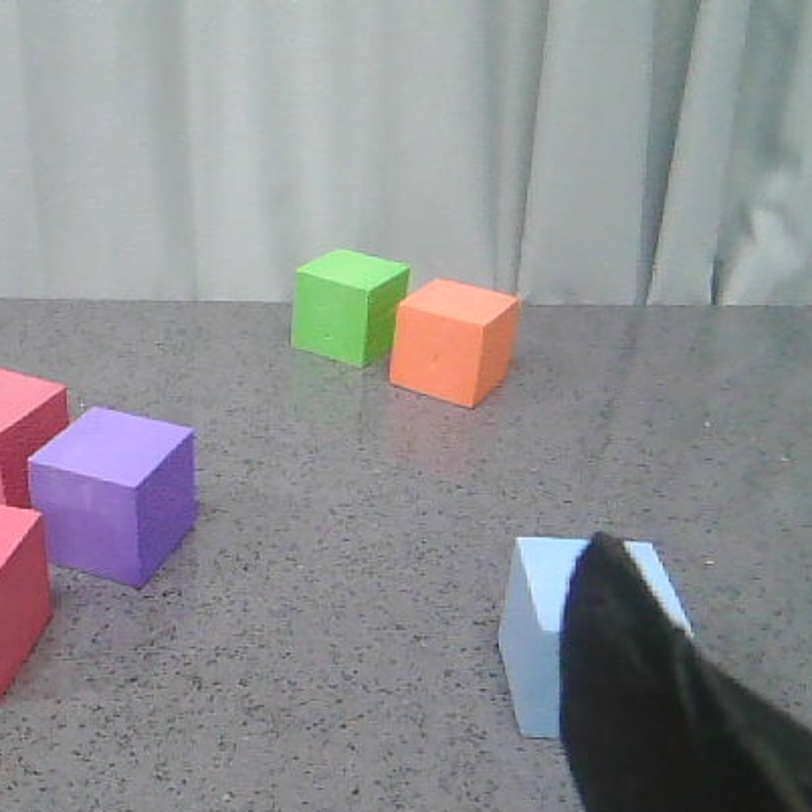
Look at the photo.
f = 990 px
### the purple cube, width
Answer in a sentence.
I'd say 9.0 centimetres.

